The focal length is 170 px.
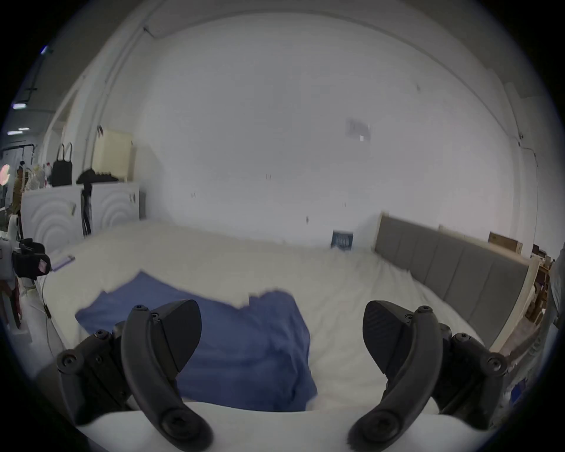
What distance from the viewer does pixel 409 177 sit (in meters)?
1.187

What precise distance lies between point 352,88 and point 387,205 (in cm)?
109.5

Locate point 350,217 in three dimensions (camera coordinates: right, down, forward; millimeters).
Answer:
(551, -71, 1289)

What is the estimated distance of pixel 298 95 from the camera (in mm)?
1115

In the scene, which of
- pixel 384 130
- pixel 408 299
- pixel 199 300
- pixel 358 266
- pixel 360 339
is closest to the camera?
pixel 360 339

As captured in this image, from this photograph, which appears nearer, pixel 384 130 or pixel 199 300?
pixel 199 300

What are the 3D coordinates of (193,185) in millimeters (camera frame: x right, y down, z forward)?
(-779, -356, 1301)

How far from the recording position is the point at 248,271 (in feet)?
2.341

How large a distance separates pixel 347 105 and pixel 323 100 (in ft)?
0.713

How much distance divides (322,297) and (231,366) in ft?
1.328

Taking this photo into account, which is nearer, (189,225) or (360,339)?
(360,339)

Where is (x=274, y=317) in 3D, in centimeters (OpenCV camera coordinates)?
(-2.3, 26.2, 43.6)

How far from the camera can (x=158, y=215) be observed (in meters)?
1.375

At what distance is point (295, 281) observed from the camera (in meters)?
0.681

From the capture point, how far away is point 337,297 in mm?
580

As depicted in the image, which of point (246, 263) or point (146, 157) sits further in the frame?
point (146, 157)

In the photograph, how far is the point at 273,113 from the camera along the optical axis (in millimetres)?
1159

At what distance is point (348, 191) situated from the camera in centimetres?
125.2

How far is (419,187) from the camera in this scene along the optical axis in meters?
1.193

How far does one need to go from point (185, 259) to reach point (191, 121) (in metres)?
1.278

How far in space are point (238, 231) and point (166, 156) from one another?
1038mm

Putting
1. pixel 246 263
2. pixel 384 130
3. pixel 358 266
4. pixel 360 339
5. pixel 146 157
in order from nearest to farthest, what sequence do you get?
pixel 360 339 → pixel 246 263 → pixel 358 266 → pixel 384 130 → pixel 146 157

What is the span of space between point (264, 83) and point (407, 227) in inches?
61.85
